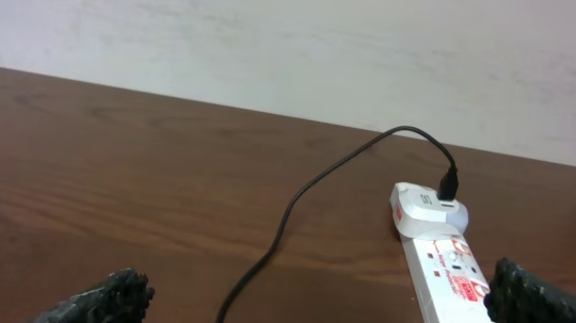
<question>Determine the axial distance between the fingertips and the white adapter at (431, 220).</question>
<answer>215 millimetres</answer>
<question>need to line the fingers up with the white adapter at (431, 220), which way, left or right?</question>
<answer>right</answer>
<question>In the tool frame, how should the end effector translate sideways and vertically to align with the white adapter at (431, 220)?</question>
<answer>right: 118 millimetres and down: 111 millimetres</answer>
